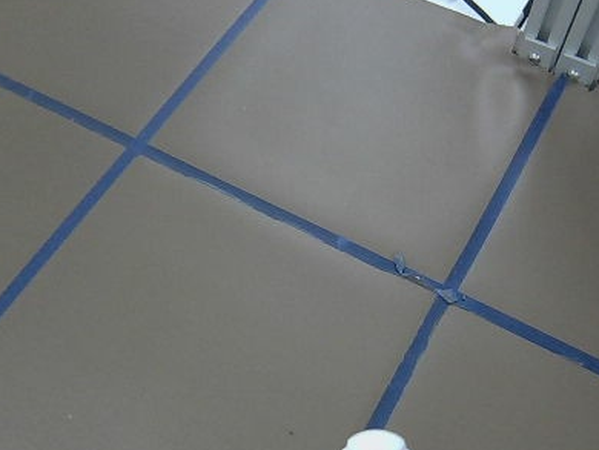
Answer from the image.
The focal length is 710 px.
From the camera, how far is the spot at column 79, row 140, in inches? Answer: 21.0 in
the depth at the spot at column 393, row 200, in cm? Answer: 50.1 cm
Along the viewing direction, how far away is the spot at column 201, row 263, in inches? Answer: 18.8 in
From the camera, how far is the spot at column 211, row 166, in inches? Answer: 20.5 in
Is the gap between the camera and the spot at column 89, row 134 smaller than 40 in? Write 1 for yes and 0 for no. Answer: 1
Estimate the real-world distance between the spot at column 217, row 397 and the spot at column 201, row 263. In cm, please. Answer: 9.4 cm
